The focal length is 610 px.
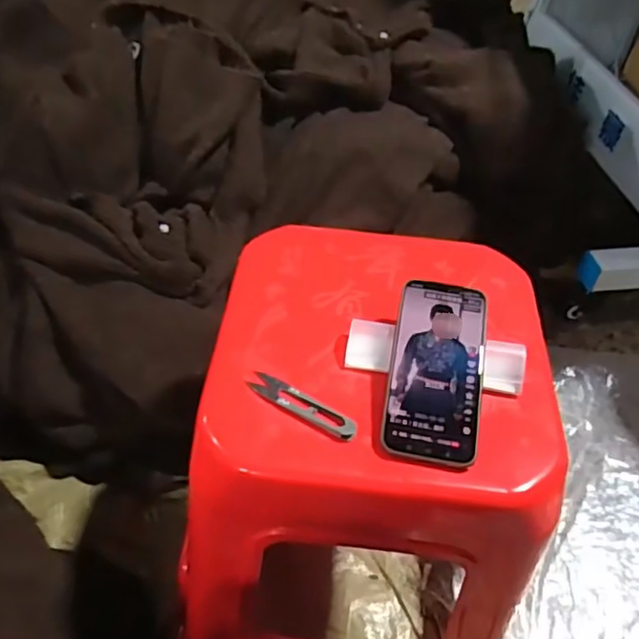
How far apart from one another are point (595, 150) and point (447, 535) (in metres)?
1.175

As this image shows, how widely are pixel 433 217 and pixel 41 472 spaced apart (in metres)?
0.818

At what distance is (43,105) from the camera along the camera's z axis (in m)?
0.913

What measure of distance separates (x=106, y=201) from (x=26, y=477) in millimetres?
455

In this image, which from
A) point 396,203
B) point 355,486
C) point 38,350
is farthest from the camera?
point 396,203

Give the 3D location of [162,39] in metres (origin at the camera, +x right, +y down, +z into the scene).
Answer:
(-0.249, -0.443, 0.956)

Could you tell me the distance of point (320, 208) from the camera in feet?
3.294

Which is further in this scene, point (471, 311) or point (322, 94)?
point (322, 94)

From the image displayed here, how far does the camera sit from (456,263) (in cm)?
64.1

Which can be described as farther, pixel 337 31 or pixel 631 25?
pixel 631 25

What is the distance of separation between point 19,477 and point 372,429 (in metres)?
0.714

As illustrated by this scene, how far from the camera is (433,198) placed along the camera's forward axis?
114.7 centimetres

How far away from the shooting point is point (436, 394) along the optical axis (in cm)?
49.6

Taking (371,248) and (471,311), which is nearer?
(471,311)

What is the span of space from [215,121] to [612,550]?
91.7 cm

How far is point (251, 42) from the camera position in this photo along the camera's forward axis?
1019 mm

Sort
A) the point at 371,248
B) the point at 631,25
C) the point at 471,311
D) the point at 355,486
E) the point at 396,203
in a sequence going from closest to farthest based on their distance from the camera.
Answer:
the point at 355,486, the point at 471,311, the point at 371,248, the point at 396,203, the point at 631,25

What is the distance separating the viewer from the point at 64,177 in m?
0.931

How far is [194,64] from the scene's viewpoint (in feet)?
3.122

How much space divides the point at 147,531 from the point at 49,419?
22.9 cm

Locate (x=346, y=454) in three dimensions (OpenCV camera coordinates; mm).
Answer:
(21, 107, 481)

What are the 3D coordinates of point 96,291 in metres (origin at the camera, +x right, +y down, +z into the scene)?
(-0.311, -0.039, 0.846)

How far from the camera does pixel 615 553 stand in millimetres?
959
